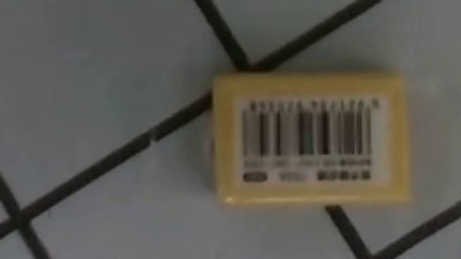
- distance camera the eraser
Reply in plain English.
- Maybe 19.0 centimetres.
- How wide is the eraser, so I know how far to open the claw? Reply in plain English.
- About 2.3 centimetres.
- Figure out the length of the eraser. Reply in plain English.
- Around 3.4 centimetres long.
